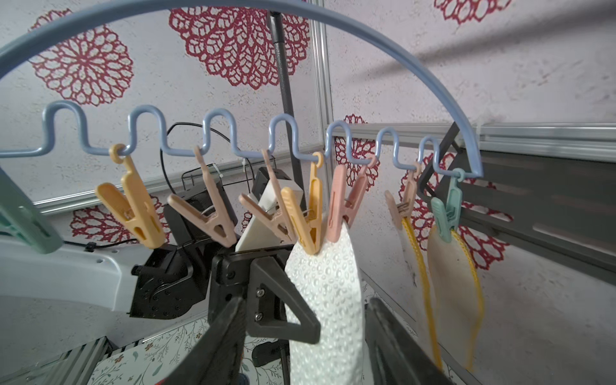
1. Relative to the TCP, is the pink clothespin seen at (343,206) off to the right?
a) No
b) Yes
b
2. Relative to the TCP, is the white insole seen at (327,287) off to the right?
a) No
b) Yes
b
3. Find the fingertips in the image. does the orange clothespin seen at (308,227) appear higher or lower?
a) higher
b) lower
a
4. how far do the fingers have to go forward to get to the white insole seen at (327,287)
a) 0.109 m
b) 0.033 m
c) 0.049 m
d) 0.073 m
c
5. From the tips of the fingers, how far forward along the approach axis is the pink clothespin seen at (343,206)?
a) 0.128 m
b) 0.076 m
b
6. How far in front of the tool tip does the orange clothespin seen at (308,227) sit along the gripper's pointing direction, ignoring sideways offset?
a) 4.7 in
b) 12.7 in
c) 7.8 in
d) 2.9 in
d
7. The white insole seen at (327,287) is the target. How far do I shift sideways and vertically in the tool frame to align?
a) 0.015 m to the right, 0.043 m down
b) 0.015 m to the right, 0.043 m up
a
